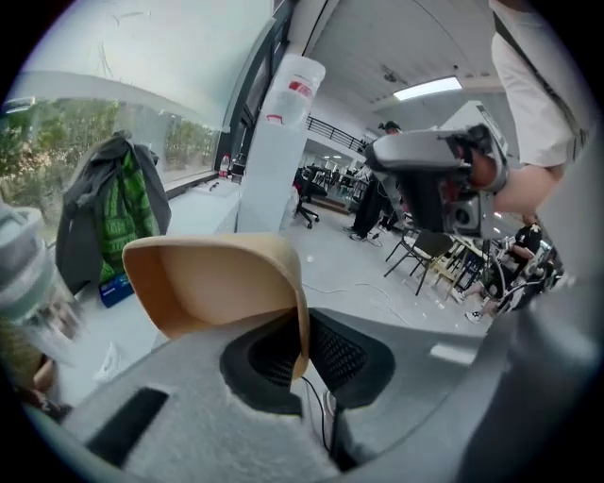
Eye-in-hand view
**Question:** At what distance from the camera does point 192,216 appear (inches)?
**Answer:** I'd say 18.5 in.

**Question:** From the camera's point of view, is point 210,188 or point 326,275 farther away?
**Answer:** Point 326,275 lies farther out.

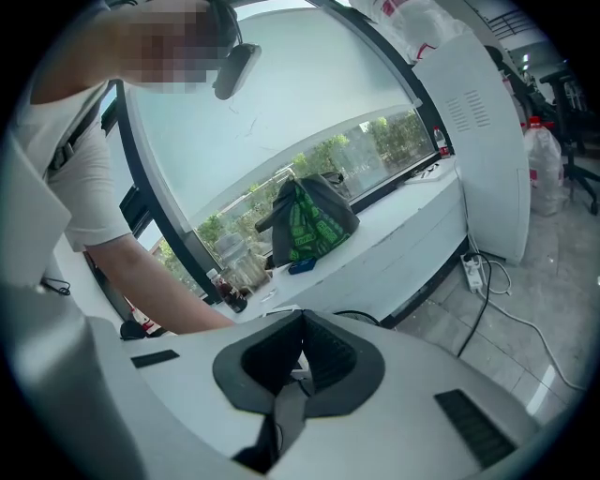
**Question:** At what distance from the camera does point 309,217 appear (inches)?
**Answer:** I'd say 17.6 in.

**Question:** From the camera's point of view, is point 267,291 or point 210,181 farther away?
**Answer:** Point 210,181 lies farther out.

